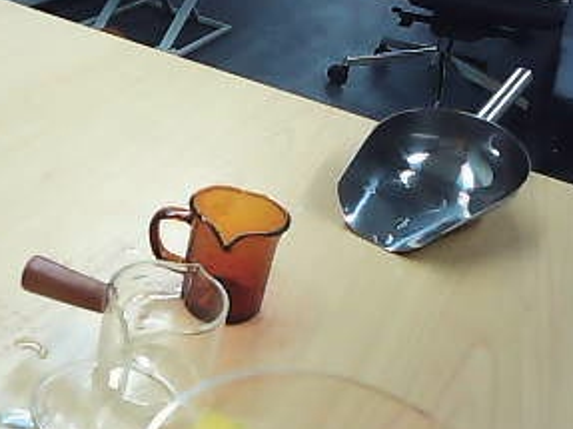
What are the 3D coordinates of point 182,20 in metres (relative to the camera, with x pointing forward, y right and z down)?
(3.088, -0.358, -0.671)

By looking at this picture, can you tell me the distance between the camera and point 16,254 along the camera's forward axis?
0.53 meters

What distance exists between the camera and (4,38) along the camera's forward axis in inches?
33.15

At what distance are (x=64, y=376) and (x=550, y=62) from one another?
2.95 meters

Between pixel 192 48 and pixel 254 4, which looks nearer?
pixel 192 48

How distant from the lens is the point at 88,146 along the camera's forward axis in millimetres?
683

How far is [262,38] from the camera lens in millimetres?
3373

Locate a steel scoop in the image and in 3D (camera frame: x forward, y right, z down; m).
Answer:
[434,178], at (0.720, 0.115, -0.029)

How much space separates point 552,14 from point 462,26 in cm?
28.1

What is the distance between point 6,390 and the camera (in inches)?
17.09

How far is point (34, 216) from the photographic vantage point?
57.7 centimetres

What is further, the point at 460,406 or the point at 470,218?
the point at 470,218

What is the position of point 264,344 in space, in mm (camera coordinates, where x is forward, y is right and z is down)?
(516, -13, 73)

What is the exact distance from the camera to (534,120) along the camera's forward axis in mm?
3045

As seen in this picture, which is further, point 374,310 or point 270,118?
point 270,118

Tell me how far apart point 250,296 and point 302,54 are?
112.37 inches

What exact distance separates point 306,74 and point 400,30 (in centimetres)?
86.7

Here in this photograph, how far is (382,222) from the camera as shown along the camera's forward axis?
66.0cm
